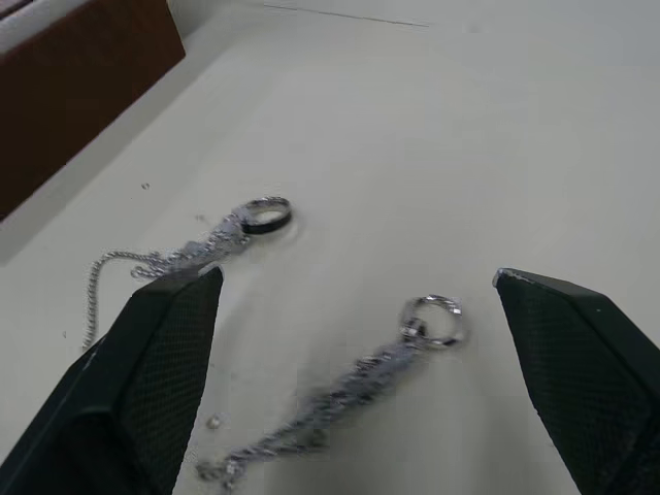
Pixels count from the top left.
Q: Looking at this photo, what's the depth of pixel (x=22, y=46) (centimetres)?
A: about 16.5 cm
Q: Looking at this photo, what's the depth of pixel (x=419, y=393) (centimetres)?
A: about 11.8 cm
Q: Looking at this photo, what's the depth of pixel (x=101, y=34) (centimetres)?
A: about 19.3 cm
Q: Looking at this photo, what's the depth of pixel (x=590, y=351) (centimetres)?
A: about 6.7 cm
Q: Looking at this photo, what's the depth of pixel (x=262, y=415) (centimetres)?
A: about 11.9 cm
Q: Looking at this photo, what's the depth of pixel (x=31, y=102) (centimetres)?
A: about 17.3 cm
